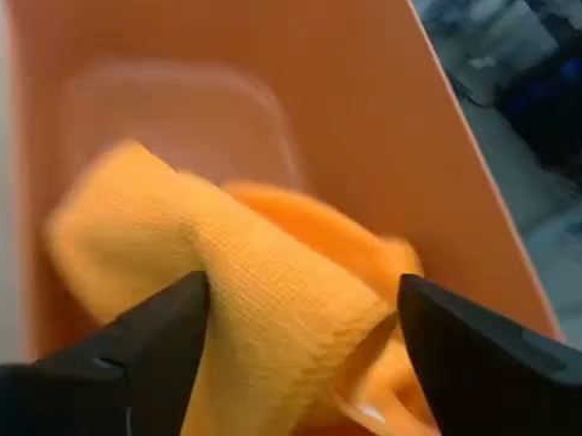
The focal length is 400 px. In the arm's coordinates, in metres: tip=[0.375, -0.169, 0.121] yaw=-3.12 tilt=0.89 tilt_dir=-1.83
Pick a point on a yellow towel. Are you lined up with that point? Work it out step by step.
Yellow towel: at (145, 225)
Spot straight below the gripper: (311, 286)
Offset right in the picture ≈ -0.047 m
Offset up in the picture ≈ 0.020 m
Picture right, in the arm's axes = (cos(yaw), sin(yaw)) = (cos(-3.12), sin(-3.12)) = (-1.000, -0.022)
Picture up, in the arm's axes = (-sin(yaw), cos(yaw)) = (0.022, -1.000)
Move = offset right × picture right + offset up × picture up = -0.047 × (-1.000, -0.022) + 0.020 × (0.022, -1.000) = (0.047, -0.019) m
New position = tip + move = (0.375, -0.169) + (0.047, -0.019) = (0.422, -0.188) m
Length of the move = √(0.047² + (-0.019)²) = 0.051 m
Lined up (within 0.02 m)? 0.051 ≥ 0.02, so no
